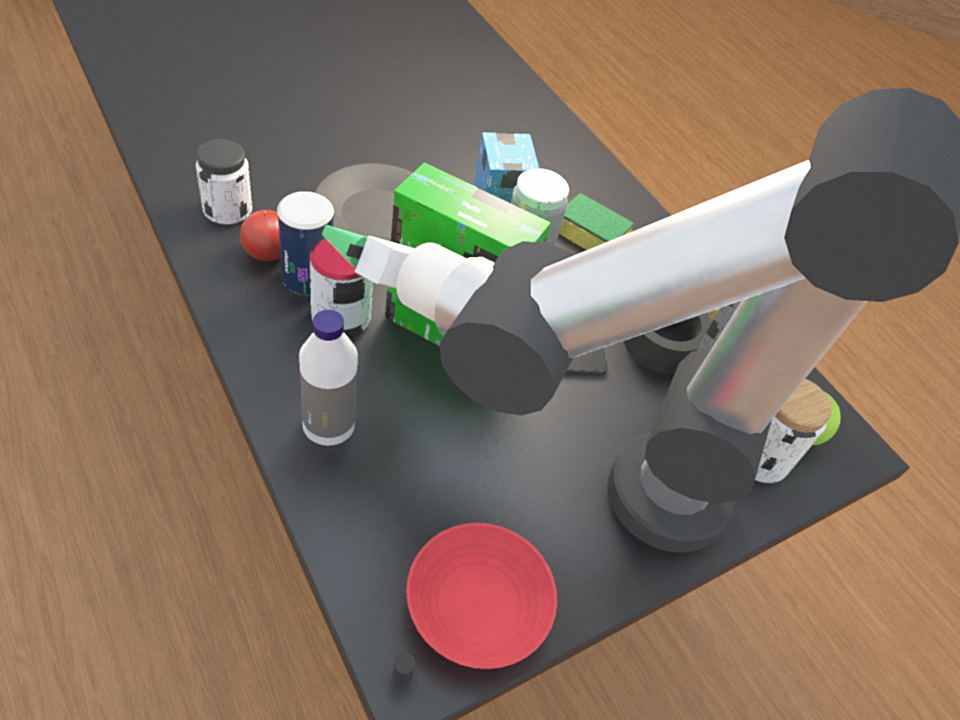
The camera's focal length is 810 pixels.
Q1. What's the depth to the jar at pixel x=223, y=181?
A1. around 104.6 centimetres

Q2. How distant is the can at pixel x=301, y=236 from the sponge at pixel x=592, y=223?
A2. around 42.4 centimetres

Q3. Would the sponge at pixel x=592, y=223 be more than 81 centimetres from the camera in this shot? Reply YES or NO.
A3. YES

Q4. Let me know the depth of the can at pixel x=301, y=236.
A4. around 96.5 centimetres

Q5. I want to know how far pixel x=506, y=195 is from the camera.
A5. around 110.7 centimetres

Q6. How far back from the lens is pixel x=861, y=619?
A6. around 157.1 centimetres

